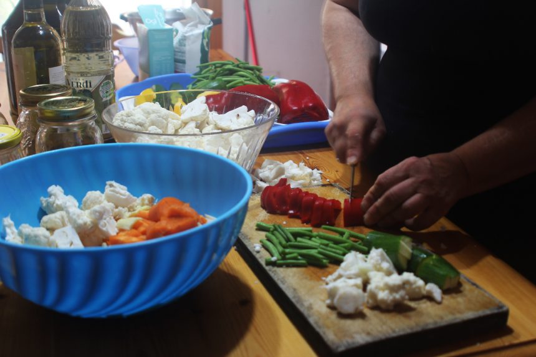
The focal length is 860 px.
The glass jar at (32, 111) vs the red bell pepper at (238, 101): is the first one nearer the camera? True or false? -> True.
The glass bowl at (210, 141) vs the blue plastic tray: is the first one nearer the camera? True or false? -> True.
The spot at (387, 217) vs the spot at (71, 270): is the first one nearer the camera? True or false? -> False.
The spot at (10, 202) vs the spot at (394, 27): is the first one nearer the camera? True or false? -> True.
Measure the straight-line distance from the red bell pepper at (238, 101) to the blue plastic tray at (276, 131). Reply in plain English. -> Roughly 9.2 centimetres.
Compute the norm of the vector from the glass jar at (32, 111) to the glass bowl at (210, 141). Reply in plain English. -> Looks like 24.6 centimetres.
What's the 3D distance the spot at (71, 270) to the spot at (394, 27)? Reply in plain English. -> Estimated: 64.4 centimetres.
